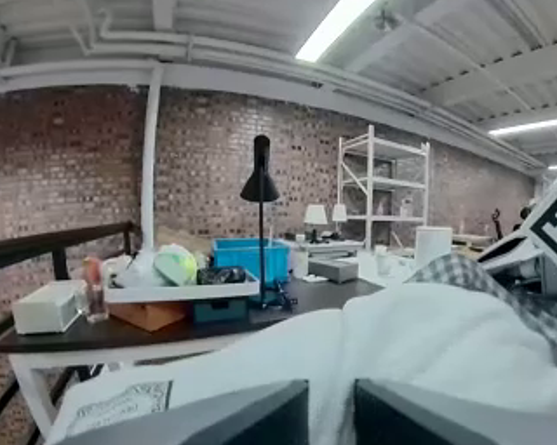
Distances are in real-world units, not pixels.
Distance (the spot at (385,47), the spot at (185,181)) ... 2.36 m.
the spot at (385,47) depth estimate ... 2.15 m.
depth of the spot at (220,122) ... 2.83 m.
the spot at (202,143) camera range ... 2.78 m.
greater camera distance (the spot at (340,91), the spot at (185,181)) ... The spot at (340,91).
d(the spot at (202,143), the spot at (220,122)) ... 0.30 m.
